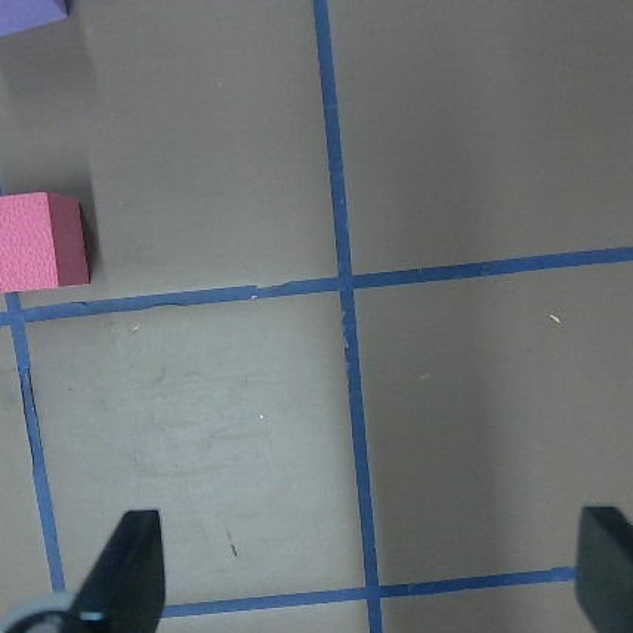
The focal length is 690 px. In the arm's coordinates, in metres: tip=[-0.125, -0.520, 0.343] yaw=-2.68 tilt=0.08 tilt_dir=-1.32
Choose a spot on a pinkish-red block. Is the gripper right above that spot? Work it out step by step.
Pinkish-red block: at (19, 240)
Spot straight below the gripper: (339, 343)
Error right in the picture ≈ -0.200 m
Error up in the picture ≈ 0.076 m
Picture right, in the arm's axes = (cos(yaw), sin(yaw)) = (cos(-2.68), sin(-2.68)) = (-0.895, -0.445)
Picture up, in the arm's axes = (-sin(yaw), cos(yaw)) = (0.445, -0.895)
Move = error right × picture right + error up × picture up = -0.200 × (-0.895, -0.445) + 0.076 × (0.445, -0.895) = (0.213, 0.021) m
New position = tip + move = (-0.125, -0.520) + (0.213, 0.021) = (0.088, -0.499) m
Length of the move = √(0.213² + 0.021²) = 0.214 m
Lined up (within 0.02 m)? 0.214 ≥ 0.02, so no
